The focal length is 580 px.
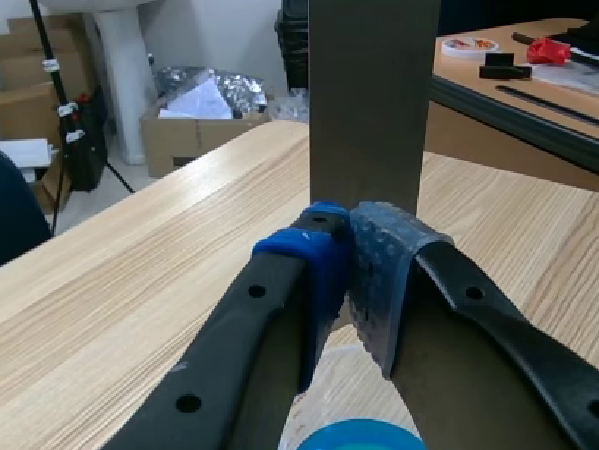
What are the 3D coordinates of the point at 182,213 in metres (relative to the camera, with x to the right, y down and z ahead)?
(-0.117, -0.012, 0.574)

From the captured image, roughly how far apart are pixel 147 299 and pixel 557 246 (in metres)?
0.346

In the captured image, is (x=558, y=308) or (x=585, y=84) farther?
(x=585, y=84)

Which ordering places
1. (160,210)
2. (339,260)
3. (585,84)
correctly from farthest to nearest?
(585,84)
(160,210)
(339,260)

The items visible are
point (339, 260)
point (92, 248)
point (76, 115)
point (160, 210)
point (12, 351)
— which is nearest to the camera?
point (339, 260)

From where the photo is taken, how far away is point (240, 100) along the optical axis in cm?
226.6

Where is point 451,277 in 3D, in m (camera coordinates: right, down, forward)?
(0.025, 0.009, 0.094)

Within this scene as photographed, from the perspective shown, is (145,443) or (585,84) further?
(585,84)

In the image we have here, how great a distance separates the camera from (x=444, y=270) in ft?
0.316

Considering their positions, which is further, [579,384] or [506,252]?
[506,252]

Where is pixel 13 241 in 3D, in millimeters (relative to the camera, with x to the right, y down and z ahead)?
(-326, 19, 652)

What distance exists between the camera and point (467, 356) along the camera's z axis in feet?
0.278

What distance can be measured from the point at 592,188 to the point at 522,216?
0.159 metres

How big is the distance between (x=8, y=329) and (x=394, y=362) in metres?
0.412

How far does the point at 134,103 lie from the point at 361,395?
7.653 ft

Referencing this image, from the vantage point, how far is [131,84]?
2.386 meters

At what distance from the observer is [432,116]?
86.0 centimetres

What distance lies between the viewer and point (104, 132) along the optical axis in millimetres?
2526

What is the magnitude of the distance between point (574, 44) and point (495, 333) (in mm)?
974

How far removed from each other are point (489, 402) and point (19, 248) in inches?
26.54

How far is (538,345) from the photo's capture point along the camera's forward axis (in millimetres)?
76

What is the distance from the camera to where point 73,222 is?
6.620ft

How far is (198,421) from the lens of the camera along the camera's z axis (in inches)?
2.52
